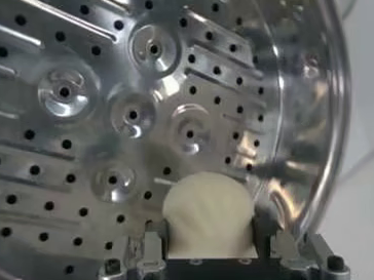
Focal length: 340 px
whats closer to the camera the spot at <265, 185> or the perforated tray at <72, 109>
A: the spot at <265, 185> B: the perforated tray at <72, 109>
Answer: B
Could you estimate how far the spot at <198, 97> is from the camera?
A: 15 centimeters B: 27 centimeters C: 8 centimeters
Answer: B
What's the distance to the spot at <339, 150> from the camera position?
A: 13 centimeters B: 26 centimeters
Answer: B
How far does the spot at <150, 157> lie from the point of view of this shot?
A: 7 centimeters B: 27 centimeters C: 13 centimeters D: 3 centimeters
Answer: B
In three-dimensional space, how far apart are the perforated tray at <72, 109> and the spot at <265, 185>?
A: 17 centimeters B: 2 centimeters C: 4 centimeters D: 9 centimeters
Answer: A
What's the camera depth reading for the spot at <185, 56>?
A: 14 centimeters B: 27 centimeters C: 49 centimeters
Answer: B
